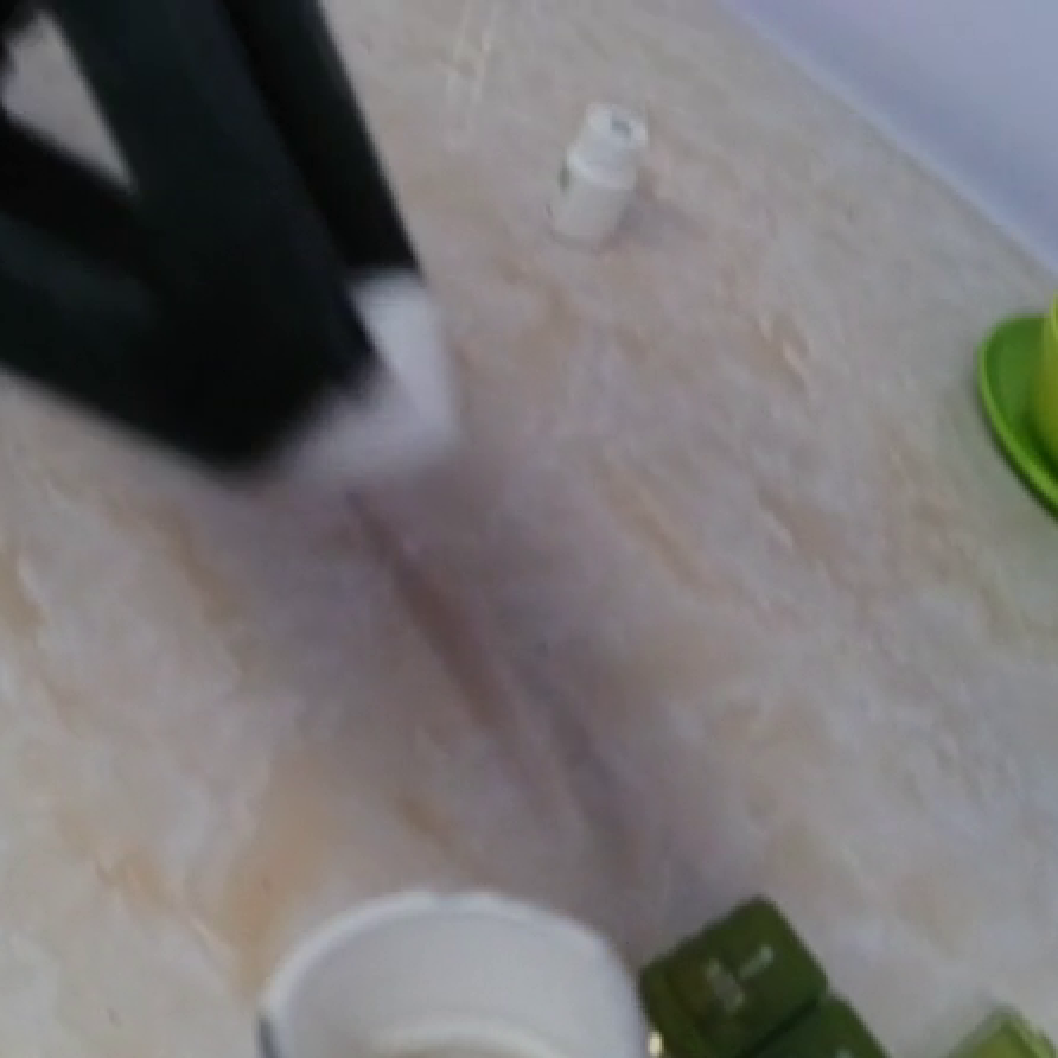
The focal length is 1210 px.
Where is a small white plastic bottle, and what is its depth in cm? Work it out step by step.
Pixel: (596, 183)
Edges: (577, 243), (622, 111)
Apparent span = sqrt((622 - 577)^2 + (243 - 111)^2) = 139 px
Actual span: about 5.5 cm
Depth = focal length * actual span / apparent span = 1210 * 5.5 / 139 = 47.9 cm
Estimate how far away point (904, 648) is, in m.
0.376
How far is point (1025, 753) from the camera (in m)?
0.359
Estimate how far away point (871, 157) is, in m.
0.594
